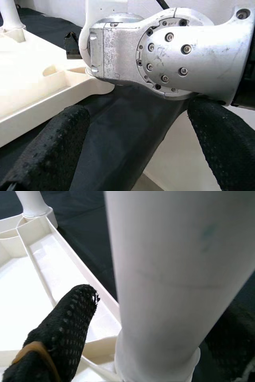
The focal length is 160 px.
**Question:** From this vantage point, how far off is the white tube at (171,282)?
**Answer:** 5.2 cm.

**Question:** From this vantage point, how far off is pixel (49,210)?
**Answer:** 38.1 cm.

**Question:** From this vantage point, how far off is pixel (35,213)?
**Answer:** 35.9 cm.

**Question:** From this vantage point, how far off is pixel (131,348)?
**Answer:** 7.4 cm.

**Question:** From this vantage point, how far off is pixel (232,331)?
**Answer:** 6.3 cm.

**Question:** From this vantage point, how far off is pixel (185,360)?
**Answer:** 7.4 cm.

**Question:** Calculate the distance from pixel (49,210) to the white tube at (171,282).
**Answer:** 42.9 cm.

**Question:** Along the viewing direction, how far away is pixel (68,370)?
**Answer:** 6.0 cm.

